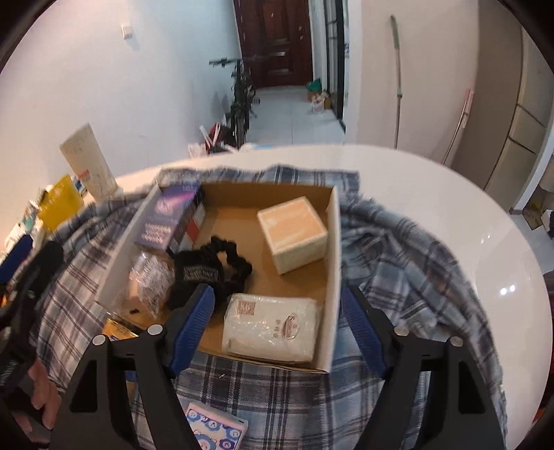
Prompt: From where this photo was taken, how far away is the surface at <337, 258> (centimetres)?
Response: It's 17.1 cm away.

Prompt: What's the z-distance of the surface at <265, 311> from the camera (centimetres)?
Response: Around 16.7 cm.

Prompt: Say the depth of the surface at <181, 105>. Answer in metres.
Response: Maybe 1.307 m.

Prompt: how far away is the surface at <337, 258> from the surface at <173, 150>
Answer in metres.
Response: I'd say 1.477 m.

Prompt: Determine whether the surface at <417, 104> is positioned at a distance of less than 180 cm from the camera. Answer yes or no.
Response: yes

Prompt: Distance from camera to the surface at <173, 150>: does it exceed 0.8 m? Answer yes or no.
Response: yes

